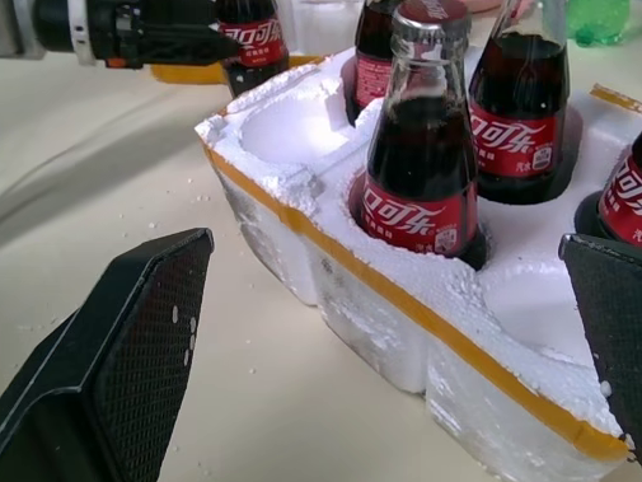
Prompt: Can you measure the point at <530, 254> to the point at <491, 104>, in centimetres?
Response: Roughly 7cm.

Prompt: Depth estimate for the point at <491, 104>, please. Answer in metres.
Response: Somewhere near 0.24m.

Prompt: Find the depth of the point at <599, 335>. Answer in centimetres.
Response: The depth is 9cm.

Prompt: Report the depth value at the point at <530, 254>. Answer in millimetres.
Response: 236mm.

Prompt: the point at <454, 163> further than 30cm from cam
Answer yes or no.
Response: no

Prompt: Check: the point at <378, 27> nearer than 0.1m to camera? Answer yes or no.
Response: no

